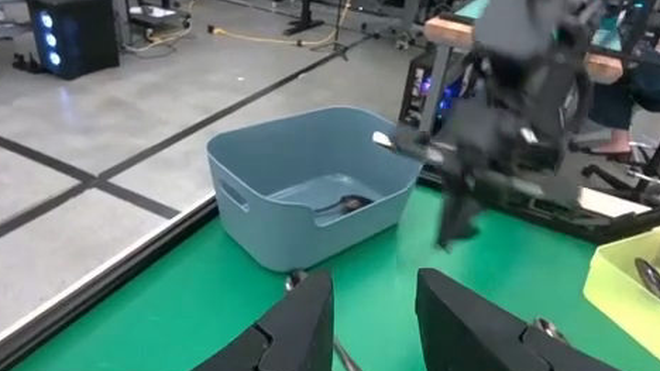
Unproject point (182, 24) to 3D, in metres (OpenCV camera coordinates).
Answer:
(-1.317, -1.432, 4.152)

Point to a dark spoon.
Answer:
(347,208)

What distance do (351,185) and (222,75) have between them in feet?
9.44

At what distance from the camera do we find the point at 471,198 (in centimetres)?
41.2

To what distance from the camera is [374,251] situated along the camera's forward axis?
1.964ft

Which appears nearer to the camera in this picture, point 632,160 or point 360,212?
point 360,212

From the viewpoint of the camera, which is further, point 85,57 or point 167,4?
point 167,4

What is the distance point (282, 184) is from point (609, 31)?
2064 mm

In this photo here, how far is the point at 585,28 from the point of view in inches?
13.81

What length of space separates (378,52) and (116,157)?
2.67 m

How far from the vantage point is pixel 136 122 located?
2.62 meters

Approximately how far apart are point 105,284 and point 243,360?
1.603 feet

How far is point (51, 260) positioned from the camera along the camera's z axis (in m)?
1.63

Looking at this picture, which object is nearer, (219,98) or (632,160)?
(632,160)

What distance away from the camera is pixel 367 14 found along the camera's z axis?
4.69 meters

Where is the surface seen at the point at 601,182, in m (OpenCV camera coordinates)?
(1.426, -0.013, 2.376)

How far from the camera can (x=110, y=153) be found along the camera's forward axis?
2.31 m

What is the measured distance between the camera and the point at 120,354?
42.8 centimetres
